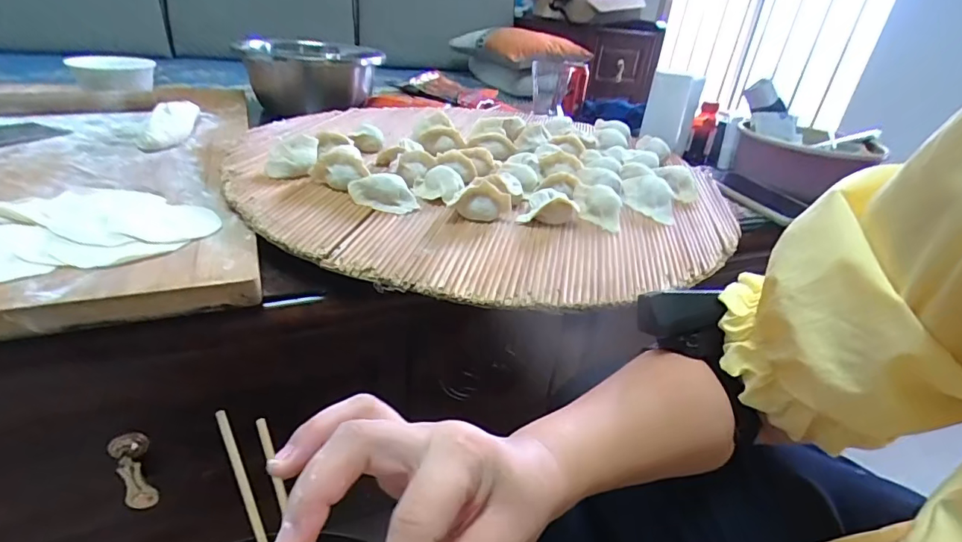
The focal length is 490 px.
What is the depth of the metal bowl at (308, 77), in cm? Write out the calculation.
Endpoints: (232, 48), (385, 54)
Physical size ≈ 29.3 cm
Size in pixels = √((385 − 232)² + (54 − 48)²) = 153 px
Distance from the camera = focal length × physical size / size in pixels = 490 × 29.3 / 153 = 93.8 cm
